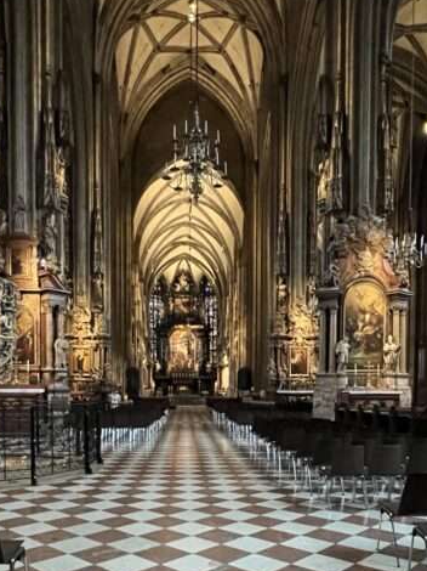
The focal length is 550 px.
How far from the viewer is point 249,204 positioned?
3706cm

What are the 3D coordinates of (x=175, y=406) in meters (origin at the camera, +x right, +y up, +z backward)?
(-2.94, -9.28, -40.90)

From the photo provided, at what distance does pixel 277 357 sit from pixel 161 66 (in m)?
20.8

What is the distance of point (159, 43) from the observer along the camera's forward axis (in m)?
35.0

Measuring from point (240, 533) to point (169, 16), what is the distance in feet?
107

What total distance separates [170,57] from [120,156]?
20.5ft

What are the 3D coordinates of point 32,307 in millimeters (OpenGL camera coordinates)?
(-5130, -722, -15645)

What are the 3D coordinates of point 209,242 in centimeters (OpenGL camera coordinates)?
(-55, 395, -6052)

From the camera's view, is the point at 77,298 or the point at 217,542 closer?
the point at 217,542

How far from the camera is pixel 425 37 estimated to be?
88.5 feet

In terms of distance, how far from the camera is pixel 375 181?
707 inches

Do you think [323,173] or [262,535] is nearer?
[262,535]

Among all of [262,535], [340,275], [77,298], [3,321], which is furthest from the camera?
[77,298]

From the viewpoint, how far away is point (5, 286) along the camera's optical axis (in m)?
9.49

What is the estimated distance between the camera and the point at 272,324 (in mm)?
27039

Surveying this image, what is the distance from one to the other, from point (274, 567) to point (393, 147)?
2522 cm

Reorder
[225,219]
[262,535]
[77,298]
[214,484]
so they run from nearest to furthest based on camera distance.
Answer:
1. [262,535]
2. [214,484]
3. [77,298]
4. [225,219]

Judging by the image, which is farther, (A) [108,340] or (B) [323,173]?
(A) [108,340]

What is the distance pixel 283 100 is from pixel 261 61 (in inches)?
291

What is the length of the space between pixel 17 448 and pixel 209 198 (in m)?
38.5

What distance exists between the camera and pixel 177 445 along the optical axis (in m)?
13.6

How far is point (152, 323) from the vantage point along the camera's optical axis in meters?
62.9

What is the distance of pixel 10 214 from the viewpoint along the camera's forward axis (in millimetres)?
15901
